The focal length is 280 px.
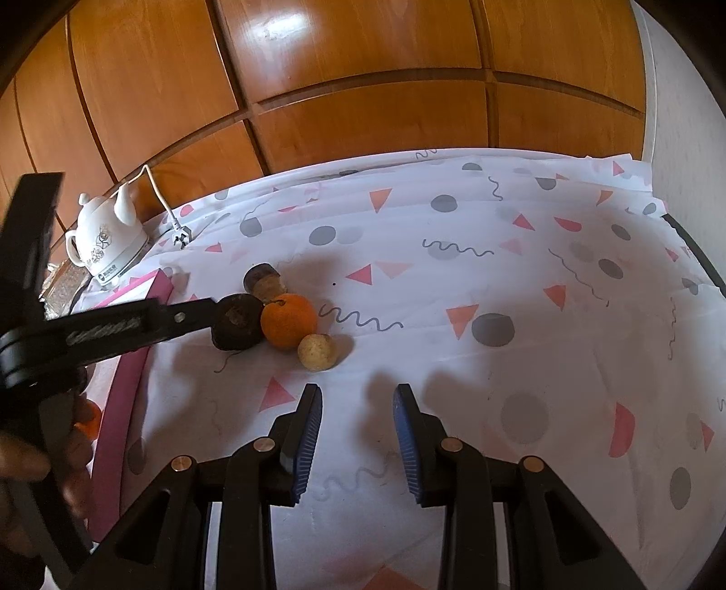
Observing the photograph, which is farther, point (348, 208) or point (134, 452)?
point (348, 208)

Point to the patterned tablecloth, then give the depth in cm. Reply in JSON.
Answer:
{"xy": [499, 282], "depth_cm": 20.4}

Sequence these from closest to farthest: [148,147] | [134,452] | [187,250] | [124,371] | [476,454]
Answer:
1. [476,454]
2. [134,452]
3. [124,371]
4. [187,250]
5. [148,147]

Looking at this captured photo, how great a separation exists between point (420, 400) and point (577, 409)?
102mm

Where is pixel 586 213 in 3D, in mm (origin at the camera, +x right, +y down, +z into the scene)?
(290, -130, 245)

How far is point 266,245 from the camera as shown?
30.9 cm

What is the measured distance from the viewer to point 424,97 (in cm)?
31.8

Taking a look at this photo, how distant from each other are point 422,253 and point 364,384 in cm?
13.9

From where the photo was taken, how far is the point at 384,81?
1.004 ft

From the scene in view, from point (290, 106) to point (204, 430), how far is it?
0.45 meters

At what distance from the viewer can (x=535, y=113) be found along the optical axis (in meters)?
0.29

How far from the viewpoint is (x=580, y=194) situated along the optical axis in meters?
0.24

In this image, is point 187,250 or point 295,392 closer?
point 295,392

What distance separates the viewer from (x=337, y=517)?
11.5 centimetres

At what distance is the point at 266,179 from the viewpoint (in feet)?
1.33

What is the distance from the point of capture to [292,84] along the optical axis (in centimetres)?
31.1

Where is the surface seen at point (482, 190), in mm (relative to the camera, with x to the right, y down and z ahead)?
(144, -144, 273)

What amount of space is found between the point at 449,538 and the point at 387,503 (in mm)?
81
